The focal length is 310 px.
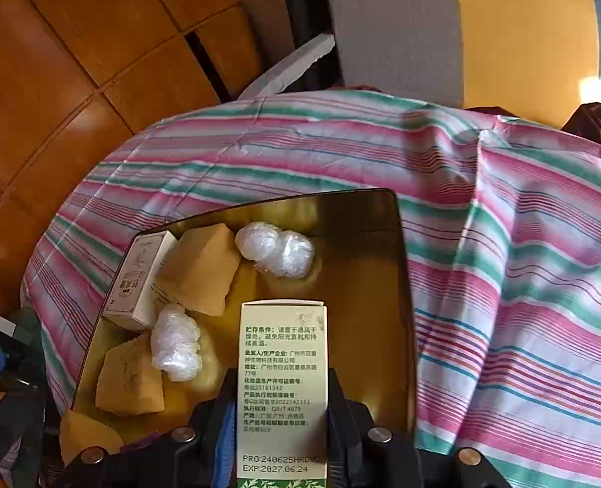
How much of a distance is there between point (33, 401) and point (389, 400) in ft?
1.622

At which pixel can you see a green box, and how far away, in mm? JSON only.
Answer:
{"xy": [281, 395], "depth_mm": 89}

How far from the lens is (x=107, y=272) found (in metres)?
0.373

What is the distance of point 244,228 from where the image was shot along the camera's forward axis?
26.7 centimetres

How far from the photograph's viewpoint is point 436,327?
198 millimetres

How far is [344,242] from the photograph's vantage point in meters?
0.273

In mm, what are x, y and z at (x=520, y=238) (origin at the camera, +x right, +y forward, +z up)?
(206, 231, 15)

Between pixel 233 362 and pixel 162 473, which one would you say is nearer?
pixel 162 473

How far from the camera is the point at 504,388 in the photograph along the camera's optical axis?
0.156m

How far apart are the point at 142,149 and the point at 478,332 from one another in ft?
2.260

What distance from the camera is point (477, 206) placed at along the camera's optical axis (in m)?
0.228

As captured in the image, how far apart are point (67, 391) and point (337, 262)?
0.361 meters

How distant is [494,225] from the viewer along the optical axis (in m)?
0.224

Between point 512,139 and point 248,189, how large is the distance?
350 millimetres

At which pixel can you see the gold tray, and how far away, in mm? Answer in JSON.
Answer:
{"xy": [386, 296], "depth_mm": 230}

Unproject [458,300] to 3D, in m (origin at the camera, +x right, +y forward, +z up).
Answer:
(0.115, 0.197, -0.036)

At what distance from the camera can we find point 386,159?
1.065 feet

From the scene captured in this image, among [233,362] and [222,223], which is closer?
[233,362]

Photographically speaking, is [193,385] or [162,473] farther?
[193,385]
